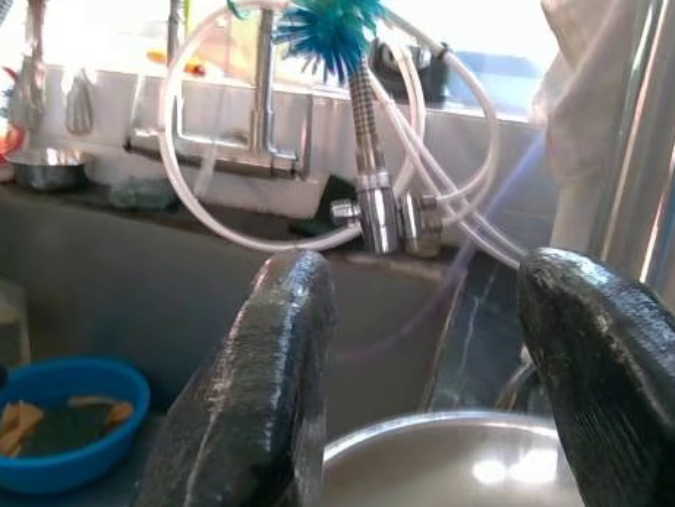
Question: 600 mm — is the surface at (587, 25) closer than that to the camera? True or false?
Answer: true

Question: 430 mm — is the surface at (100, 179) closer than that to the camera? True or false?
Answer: false

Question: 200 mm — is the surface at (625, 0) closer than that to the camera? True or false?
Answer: false

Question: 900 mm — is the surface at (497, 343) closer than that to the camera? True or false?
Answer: true

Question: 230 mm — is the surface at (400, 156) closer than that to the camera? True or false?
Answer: false

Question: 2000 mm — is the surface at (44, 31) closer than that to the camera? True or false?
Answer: true

